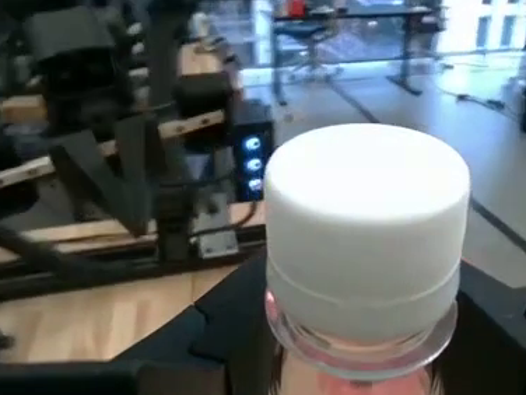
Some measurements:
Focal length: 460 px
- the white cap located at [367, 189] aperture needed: 0.026 metres
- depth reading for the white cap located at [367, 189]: 0.057 metres
